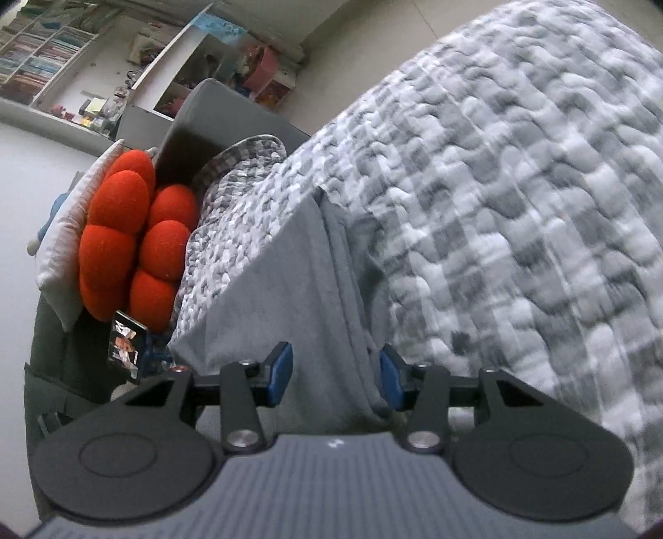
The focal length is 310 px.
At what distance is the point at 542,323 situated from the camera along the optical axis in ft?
0.35

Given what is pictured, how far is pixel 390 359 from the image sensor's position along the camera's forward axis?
0.11 m

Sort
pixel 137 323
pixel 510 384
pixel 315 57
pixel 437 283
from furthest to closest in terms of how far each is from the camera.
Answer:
pixel 315 57 > pixel 137 323 > pixel 437 283 > pixel 510 384

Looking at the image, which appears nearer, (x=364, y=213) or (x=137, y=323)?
(x=364, y=213)

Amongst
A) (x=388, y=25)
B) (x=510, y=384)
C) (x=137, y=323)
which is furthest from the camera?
(x=388, y=25)

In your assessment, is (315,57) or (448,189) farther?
(315,57)

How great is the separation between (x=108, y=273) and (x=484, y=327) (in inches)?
23.68

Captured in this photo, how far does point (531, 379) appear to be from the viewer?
10.4 centimetres

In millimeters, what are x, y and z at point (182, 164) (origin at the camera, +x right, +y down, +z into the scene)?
(-335, -246, 596)

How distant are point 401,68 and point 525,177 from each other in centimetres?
18.7

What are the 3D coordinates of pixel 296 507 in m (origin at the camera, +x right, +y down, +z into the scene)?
(-0.006, 0.036, 0.038)

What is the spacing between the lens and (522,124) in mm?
133

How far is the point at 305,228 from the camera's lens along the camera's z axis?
19.4 cm

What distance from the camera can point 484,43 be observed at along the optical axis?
0.521ft

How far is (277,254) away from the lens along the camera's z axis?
214 mm

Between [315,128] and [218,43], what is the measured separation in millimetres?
960

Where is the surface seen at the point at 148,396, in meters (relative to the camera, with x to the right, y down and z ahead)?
(-0.050, 0.033, 0.068)

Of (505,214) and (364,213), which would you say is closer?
(505,214)

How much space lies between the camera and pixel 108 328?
728 mm

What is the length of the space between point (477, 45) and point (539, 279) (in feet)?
0.59

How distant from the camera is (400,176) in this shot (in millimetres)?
193

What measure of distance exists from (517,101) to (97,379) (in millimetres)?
1051

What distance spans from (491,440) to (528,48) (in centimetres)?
22.4
